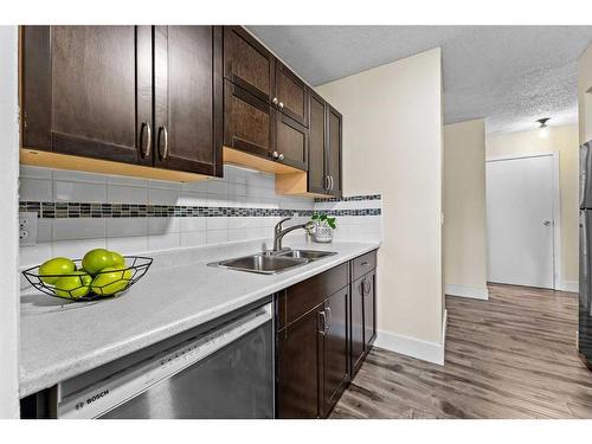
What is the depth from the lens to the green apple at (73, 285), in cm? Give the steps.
Opposite edges: (54, 285), (91, 285)
Physical size parallel to the image plane ≈ 10.1 cm
Size in pixels = 91 − 54 = 37 px
Focal length ≈ 270 px
Depth = focal length × physical size ÷ size in pixels = 270 × 10.1 ÷ 37 = 73.7 cm
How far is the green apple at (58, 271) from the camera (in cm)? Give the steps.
Opposite edges: (40, 280), (72, 259)
Physical size parallel to the image plane ≈ 10.4 cm
Size in pixels = √((72 − 40)² + (280 − 259)²) = 38 px
Depth = focal length × physical size ÷ size in pixels = 270 × 10.4 ÷ 38 = 73.9 cm
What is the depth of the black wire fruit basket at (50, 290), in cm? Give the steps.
Opposite edges: (21, 273), (151, 265)
Physical size parallel to the image plane ≈ 36.8 cm
Size in pixels = √((151 − 21)² + (273 − 265)²) = 130 px
Depth = focal length × physical size ÷ size in pixels = 270 × 36.8 ÷ 130 = 76.4 cm
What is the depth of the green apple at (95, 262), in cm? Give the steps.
Opposite edges: (81, 261), (113, 261)
Physical size parallel to the image plane ≈ 9.2 cm
Size in pixels = 113 − 81 = 32 px
Depth = focal length × physical size ÷ size in pixels = 270 × 9.2 ÷ 32 = 77.6 cm
